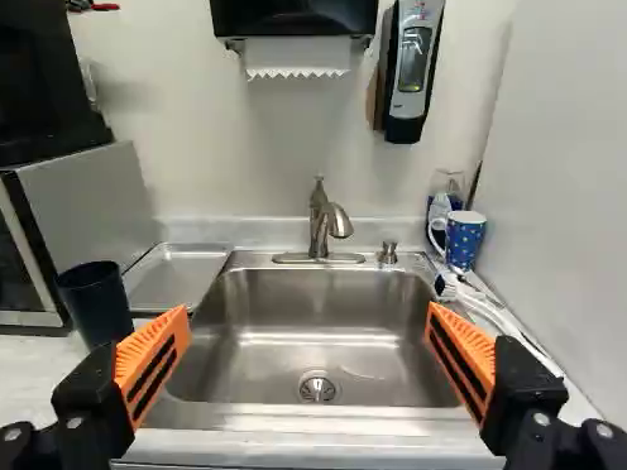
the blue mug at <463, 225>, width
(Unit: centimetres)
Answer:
13.4 cm
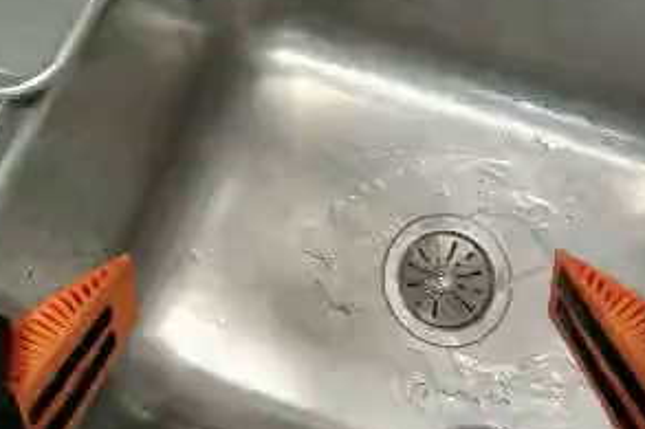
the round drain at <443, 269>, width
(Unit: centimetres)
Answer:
11.0 cm
